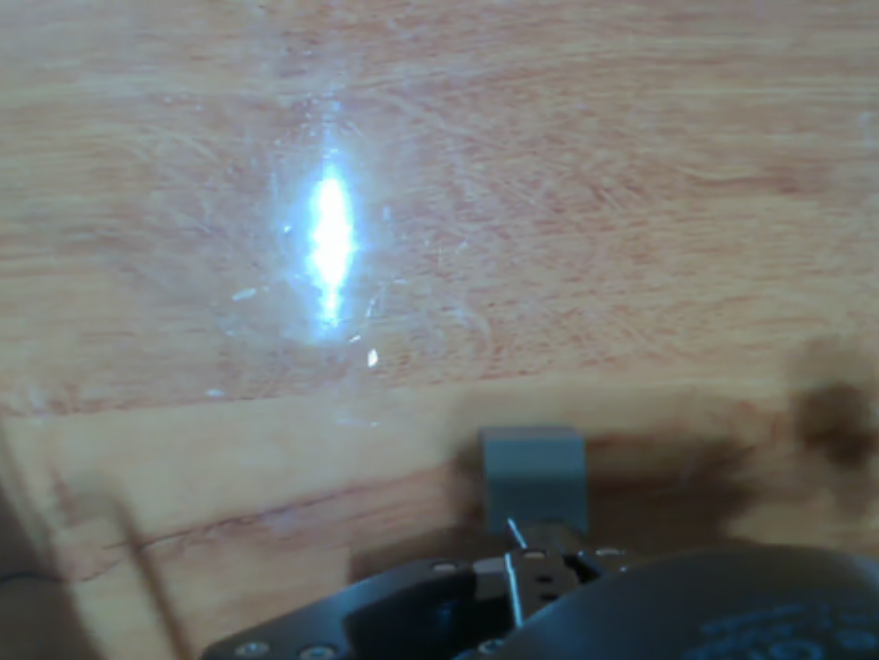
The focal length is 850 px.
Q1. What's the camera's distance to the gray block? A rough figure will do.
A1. 26 cm

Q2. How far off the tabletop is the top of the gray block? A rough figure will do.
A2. 3 cm

